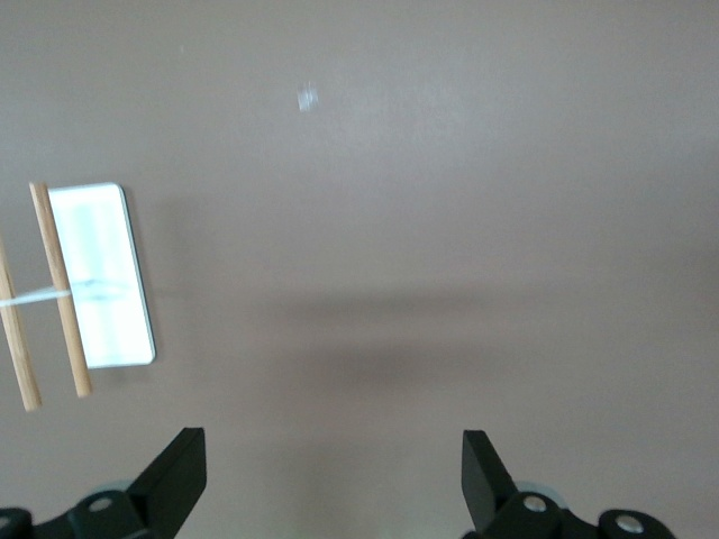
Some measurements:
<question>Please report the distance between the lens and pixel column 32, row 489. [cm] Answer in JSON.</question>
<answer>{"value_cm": 65.1}</answer>
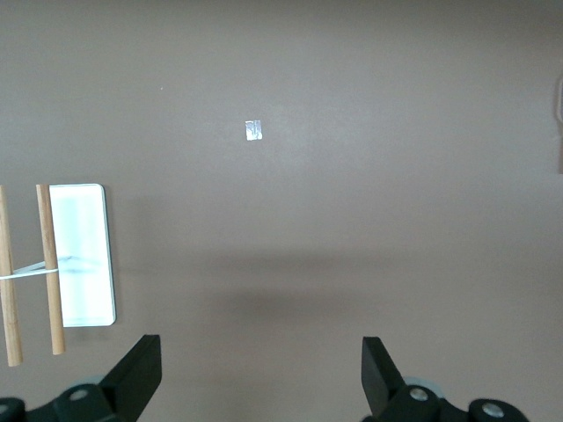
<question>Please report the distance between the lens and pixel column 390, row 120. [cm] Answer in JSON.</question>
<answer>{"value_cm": 54.4}</answer>
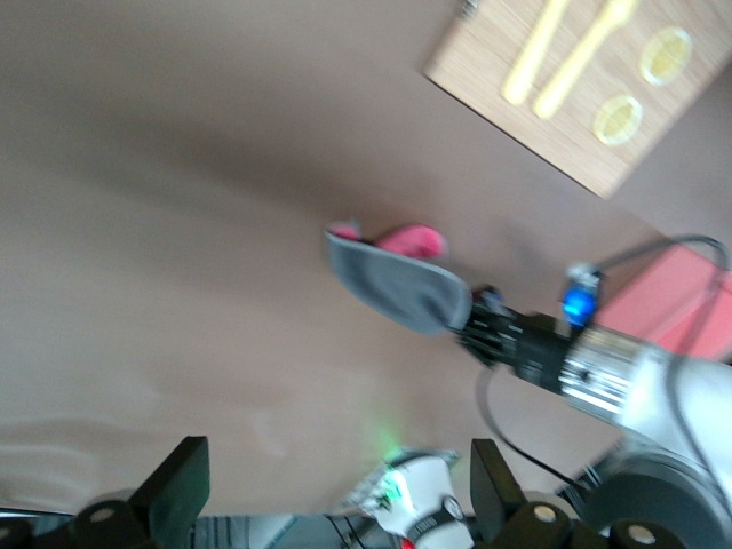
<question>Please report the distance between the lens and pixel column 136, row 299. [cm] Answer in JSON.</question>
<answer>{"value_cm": 52.1}</answer>
